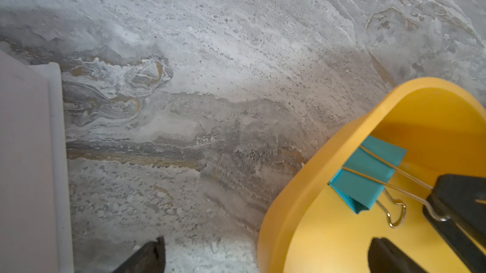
Seen from the camera, the teal binder clip at <369, 173> lies at a depth of 14 cm.
The teal binder clip at <369, 173> is positioned to the gripper's right.
